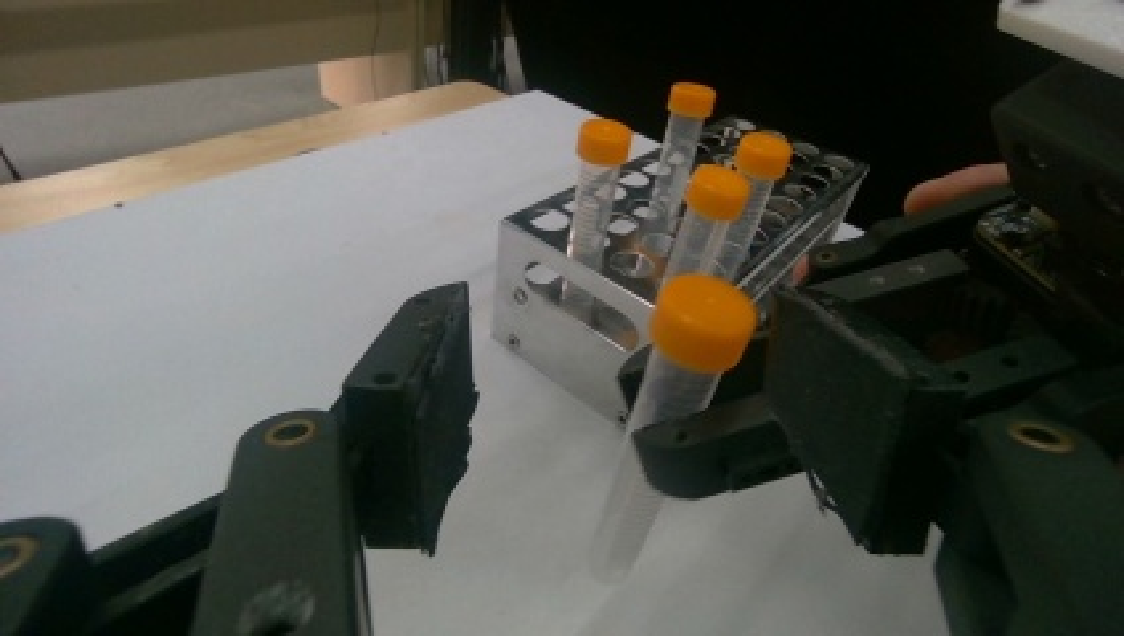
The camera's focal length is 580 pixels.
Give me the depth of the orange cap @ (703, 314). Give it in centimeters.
11.9 centimeters
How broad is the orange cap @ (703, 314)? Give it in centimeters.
2.0 centimeters
